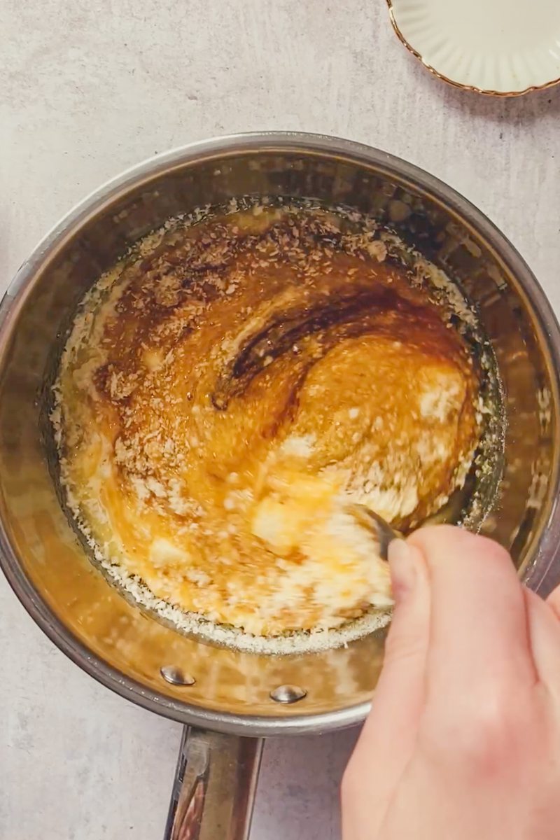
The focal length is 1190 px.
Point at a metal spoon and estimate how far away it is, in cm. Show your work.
Location: (375, 526)
Edge pixels: (353, 503), (390, 542)
Size in pixels = √((390 − 353)² + (542 − 503)²) = 54 px
Physical size ≈ 1.7 cm
Distance = focal length × physical size / size in pixels = 1190 × 1.7 / 54 = 37.5 cm
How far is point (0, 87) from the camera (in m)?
0.38
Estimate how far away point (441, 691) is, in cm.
23.5
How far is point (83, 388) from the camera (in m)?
0.38
